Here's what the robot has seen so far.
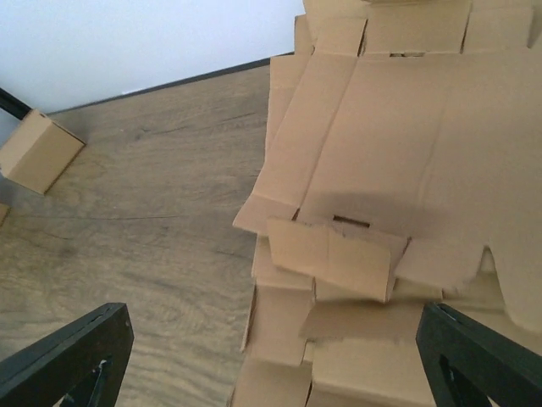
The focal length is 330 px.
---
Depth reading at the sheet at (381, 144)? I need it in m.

0.284 m

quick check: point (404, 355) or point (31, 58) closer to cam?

point (404, 355)

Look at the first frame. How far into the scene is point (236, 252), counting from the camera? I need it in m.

0.325 m

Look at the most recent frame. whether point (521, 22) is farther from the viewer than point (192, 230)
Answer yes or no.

no

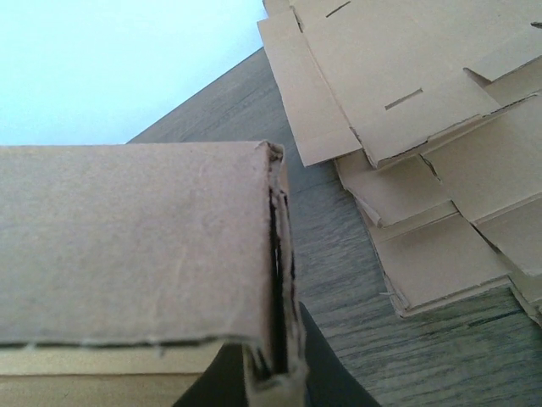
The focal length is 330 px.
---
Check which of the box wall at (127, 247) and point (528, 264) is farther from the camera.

point (528, 264)

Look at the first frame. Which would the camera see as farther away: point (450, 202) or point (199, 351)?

point (199, 351)

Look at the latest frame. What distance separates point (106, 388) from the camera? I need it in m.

0.123 m

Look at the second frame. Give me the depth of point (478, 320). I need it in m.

0.181 m

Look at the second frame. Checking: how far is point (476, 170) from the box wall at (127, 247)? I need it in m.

0.209 m

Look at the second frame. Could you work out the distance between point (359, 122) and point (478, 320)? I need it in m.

0.166 m

